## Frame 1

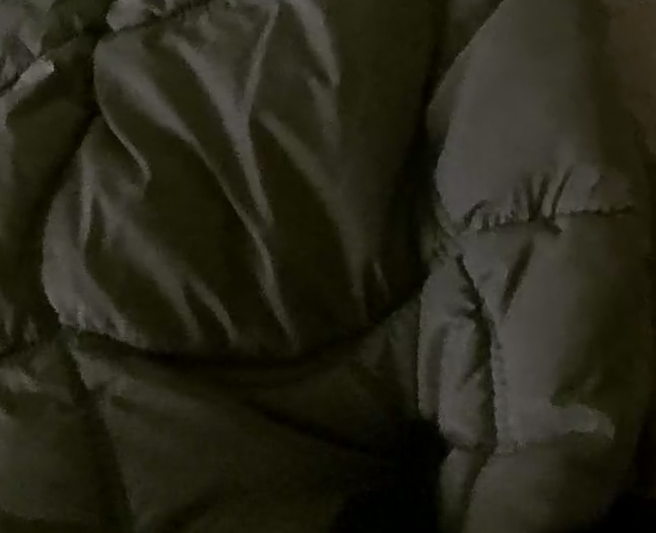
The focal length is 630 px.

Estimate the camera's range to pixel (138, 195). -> 11.9 cm.
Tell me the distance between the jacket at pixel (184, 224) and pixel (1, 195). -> 4.8 cm.
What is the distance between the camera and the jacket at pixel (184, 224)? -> 11.9 cm.
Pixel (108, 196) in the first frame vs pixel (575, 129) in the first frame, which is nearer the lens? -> Pixel (575, 129) in the first frame.
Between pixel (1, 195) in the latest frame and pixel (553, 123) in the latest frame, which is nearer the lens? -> Pixel (553, 123) in the latest frame.
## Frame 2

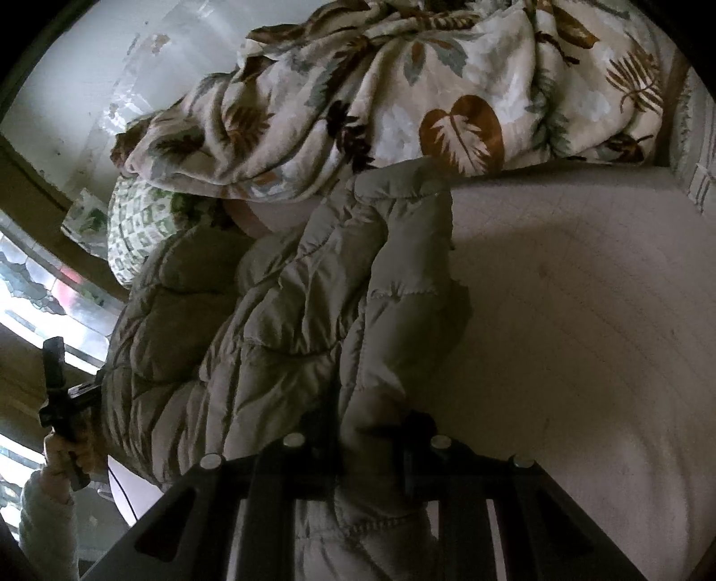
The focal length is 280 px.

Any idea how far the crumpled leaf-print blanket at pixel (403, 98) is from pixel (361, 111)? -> 5.6 cm.
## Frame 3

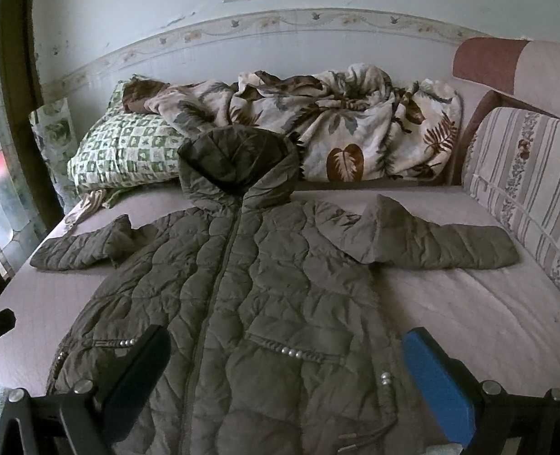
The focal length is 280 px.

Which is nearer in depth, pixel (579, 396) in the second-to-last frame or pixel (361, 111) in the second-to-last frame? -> Pixel (579, 396) in the second-to-last frame.
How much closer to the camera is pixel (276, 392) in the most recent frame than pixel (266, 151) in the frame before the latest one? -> 6.1 cm.
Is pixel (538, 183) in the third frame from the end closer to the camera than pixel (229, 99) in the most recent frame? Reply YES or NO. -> YES.
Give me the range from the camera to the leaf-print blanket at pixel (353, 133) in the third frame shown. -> 77.0 cm.
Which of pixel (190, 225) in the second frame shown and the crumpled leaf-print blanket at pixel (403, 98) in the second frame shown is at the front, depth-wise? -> The crumpled leaf-print blanket at pixel (403, 98) in the second frame shown.
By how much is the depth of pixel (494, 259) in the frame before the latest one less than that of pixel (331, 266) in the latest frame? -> 19.0 cm.
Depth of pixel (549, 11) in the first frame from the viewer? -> 10.8 cm.
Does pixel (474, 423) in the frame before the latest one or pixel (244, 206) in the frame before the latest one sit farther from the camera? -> Pixel (244, 206) in the frame before the latest one.
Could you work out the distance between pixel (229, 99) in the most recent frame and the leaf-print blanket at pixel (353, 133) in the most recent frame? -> 40.3 cm.
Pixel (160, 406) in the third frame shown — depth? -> 26.9 cm.
